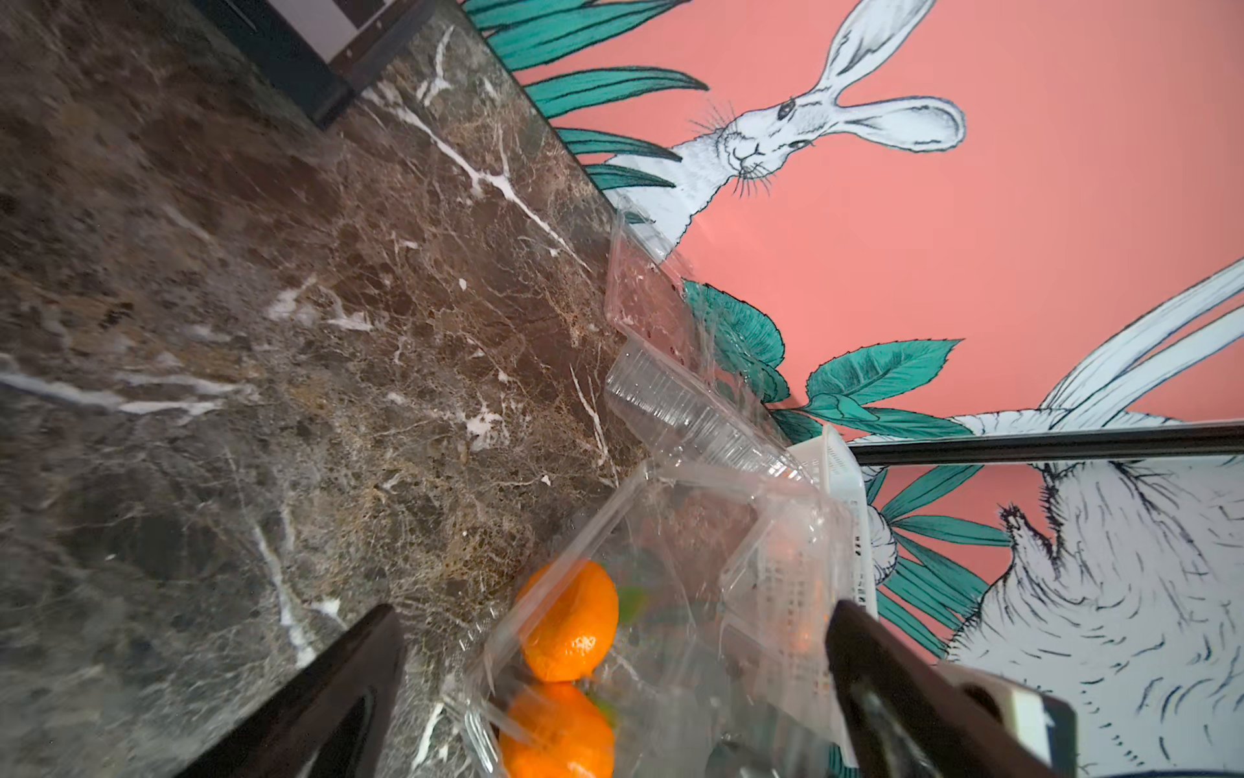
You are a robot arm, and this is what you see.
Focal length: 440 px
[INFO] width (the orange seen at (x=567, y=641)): 1.6 inches.
